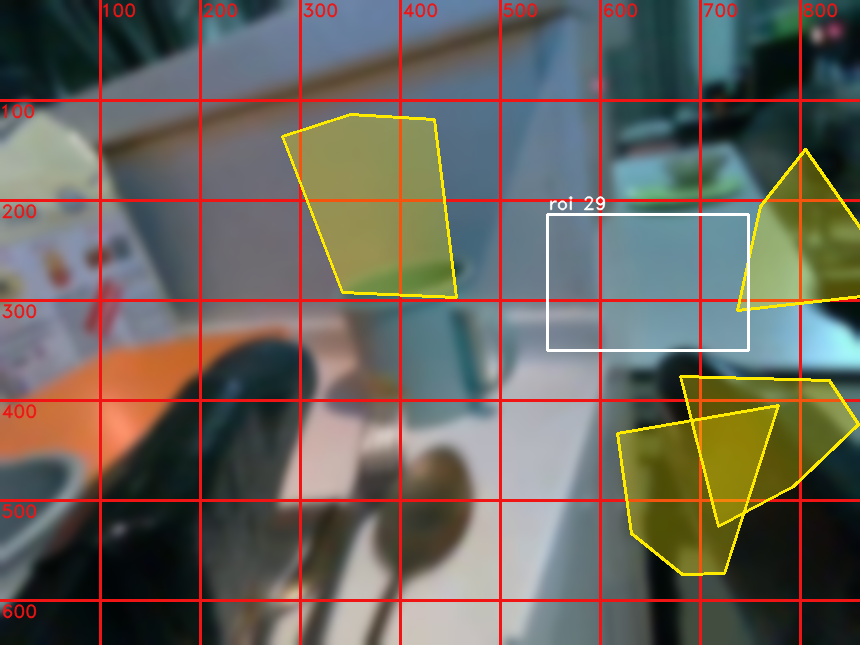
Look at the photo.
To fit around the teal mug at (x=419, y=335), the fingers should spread 7.1 centimeters.
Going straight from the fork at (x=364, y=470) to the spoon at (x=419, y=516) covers 5.3 centimeters.
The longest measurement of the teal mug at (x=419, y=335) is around 10.6 centimeters.
